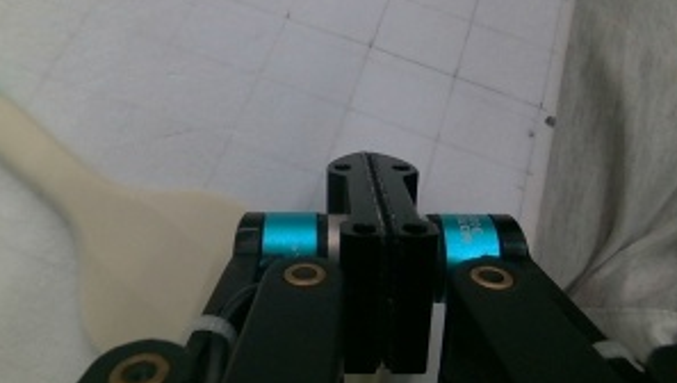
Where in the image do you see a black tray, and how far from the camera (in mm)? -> not visible
Estimate the true distance between the spot at pixel (201, 3) and the spot at pixel (263, 288). Give it in mm. Roughly is fine. Digits only. -> 92
In three-dimensional space, how far apart are the spot at pixel (452, 94) and the spatula at (119, 242)? Give it in mm. Roughly is fine. Digits only. -> 88
